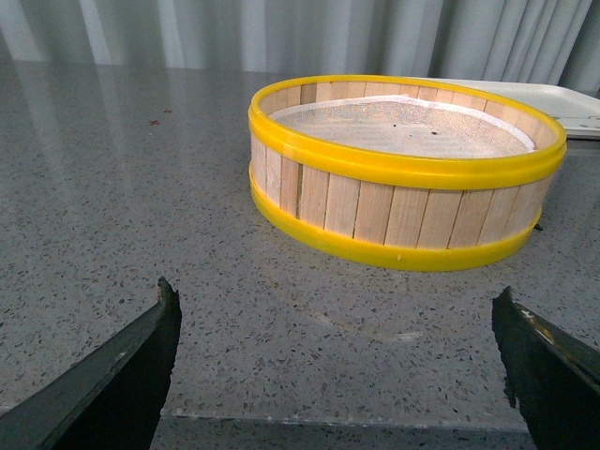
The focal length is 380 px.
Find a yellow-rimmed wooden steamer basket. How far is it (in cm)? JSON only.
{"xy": [369, 206], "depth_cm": 19.9}
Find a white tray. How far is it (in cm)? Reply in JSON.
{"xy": [576, 110], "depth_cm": 58.0}
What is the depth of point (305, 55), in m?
0.733
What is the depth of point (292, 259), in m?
0.220
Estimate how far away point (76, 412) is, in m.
0.061
